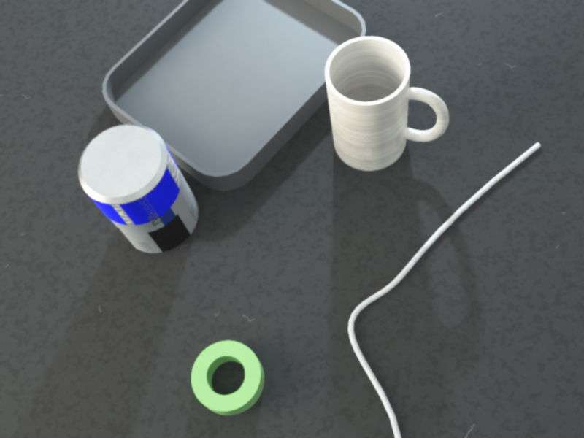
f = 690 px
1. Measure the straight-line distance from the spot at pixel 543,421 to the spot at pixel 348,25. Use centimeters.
~42.2 cm.
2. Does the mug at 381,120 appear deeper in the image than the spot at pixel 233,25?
No.
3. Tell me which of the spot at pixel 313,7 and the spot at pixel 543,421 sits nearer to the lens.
The spot at pixel 543,421.
